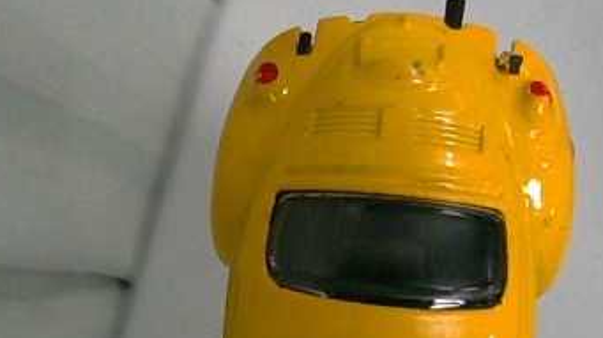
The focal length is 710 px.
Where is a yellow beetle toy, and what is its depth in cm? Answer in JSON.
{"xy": [388, 305], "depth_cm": 7.8}
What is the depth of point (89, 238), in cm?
26.5
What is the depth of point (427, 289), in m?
0.08
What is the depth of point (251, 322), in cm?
8.2
